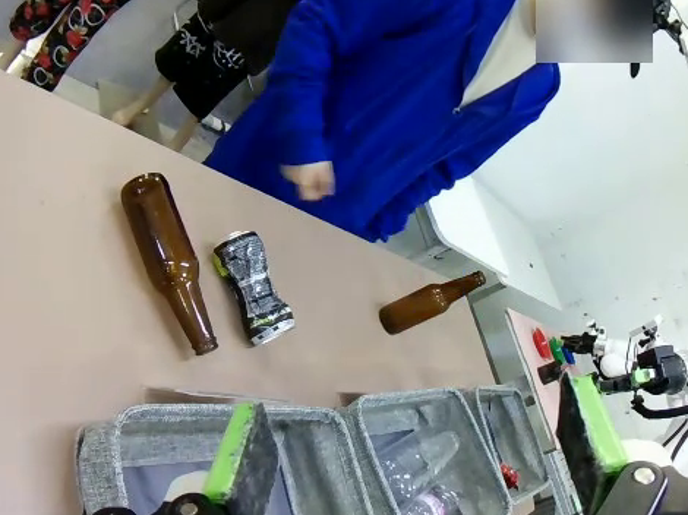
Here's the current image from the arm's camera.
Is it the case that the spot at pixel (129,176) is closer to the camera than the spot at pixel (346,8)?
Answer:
Yes
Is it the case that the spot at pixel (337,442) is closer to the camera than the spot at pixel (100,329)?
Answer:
No
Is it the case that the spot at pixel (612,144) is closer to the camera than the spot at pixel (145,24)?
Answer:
No
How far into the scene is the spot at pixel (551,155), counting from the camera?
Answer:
~257.5 centimeters
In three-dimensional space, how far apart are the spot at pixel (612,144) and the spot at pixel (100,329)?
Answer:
~273.7 centimeters
